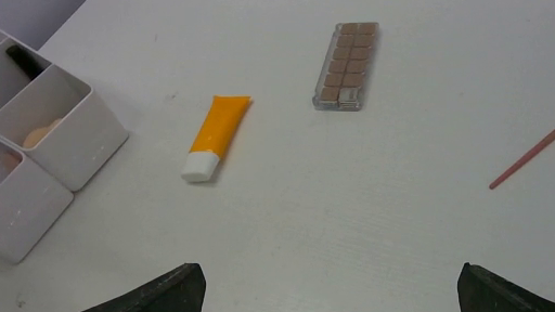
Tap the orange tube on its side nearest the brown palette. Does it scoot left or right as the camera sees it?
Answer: Left.
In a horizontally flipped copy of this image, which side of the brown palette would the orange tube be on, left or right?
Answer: Right.
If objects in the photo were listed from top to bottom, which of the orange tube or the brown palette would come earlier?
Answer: The brown palette.
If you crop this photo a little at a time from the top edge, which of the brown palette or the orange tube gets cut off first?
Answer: The brown palette.
